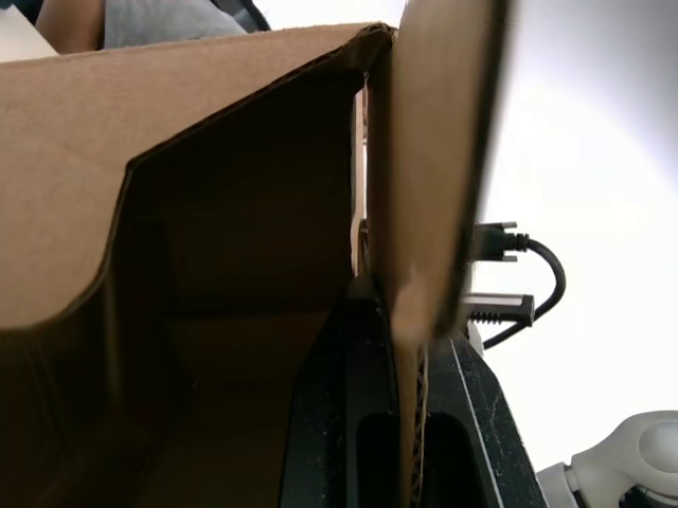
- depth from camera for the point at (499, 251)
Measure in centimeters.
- The depth is 20.5 cm.
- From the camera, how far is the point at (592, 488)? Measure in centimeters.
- Its depth is about 28.7 cm.
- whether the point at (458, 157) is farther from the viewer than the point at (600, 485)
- no
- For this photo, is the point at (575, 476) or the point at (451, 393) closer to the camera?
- Closer: the point at (451, 393)
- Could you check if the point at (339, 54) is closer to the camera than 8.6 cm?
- yes
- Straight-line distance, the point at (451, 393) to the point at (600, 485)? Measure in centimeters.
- roughly 31.0 cm
